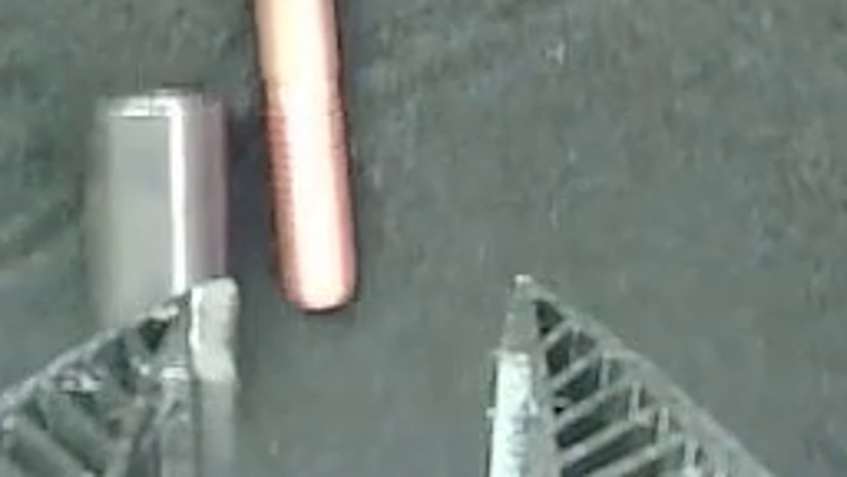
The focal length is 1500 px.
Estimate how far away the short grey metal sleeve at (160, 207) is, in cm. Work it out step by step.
Real size ≈ 1.6 cm
Endpoints: (87, 207), (226, 207)
Size in the image = 226 - 87 = 139 px
Distance = focal length × real size / size in the image = 1500 × 1.6 / 139 = 17.3 cm
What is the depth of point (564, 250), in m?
0.19
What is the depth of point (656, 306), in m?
0.19
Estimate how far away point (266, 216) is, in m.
0.19
